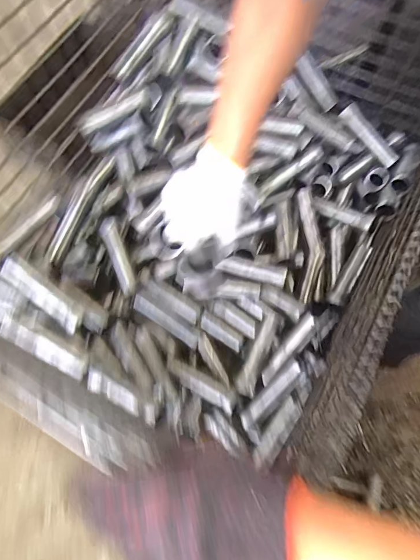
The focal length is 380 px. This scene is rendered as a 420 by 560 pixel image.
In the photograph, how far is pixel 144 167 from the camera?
0.90 metres

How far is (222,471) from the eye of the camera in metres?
0.29

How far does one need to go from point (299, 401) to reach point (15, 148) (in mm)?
790

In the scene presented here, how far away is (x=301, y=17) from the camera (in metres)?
0.36

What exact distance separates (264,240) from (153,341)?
0.46 meters

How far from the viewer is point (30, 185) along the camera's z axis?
2.698 ft

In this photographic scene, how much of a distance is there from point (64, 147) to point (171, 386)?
59.5 centimetres

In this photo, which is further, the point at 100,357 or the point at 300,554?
the point at 100,357

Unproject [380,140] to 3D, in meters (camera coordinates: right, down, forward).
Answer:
(0.436, -0.358, 0.990)

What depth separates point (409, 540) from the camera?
23.0 centimetres

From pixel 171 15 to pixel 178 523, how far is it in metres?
1.03

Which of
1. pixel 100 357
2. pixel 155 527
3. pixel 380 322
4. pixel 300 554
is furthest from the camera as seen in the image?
pixel 100 357

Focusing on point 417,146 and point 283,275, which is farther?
point 417,146

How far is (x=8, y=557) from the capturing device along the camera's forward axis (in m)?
1.00

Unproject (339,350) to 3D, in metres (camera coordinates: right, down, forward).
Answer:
(0.279, 0.151, 0.834)

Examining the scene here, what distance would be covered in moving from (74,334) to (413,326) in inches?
27.57

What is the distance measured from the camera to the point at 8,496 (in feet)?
3.40

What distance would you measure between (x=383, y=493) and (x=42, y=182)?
44.56 inches

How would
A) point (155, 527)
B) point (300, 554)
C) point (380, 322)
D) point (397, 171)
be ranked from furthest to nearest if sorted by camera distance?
point (397, 171), point (380, 322), point (155, 527), point (300, 554)

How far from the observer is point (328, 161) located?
3.347ft

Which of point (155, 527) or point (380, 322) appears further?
point (380, 322)

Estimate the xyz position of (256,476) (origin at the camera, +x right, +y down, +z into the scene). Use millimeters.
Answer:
(34, 144, 283)

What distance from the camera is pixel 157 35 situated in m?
0.94
